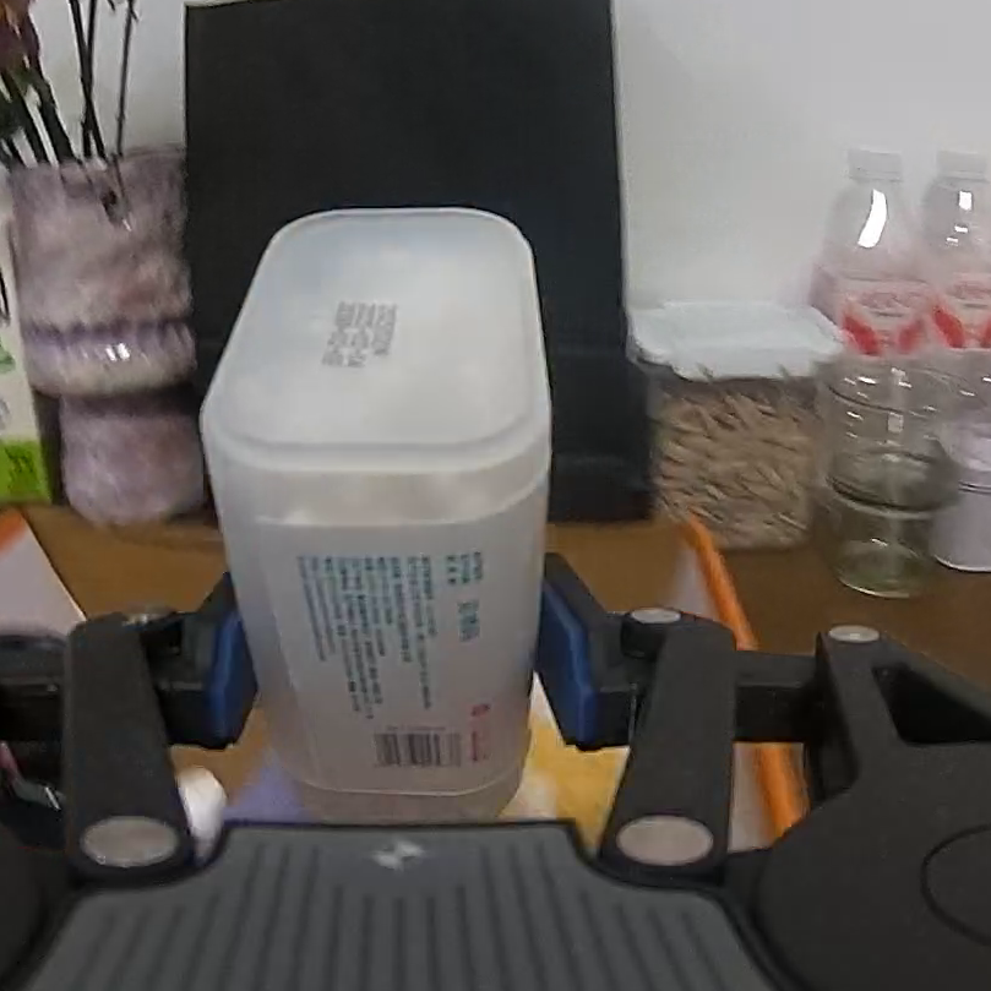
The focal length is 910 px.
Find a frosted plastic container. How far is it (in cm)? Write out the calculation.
Location: (375, 417)
Endpoints: (219, 515), (543, 515)
Size in pixels = 543 - 219 = 324 px
True size ~ 3.5 cm
Depth = focal length * true size / size in pixels = 910 * 3.5 / 324 = 9.8 cm
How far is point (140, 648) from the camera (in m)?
0.090
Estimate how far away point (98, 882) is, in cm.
5.2
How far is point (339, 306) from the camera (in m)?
0.106
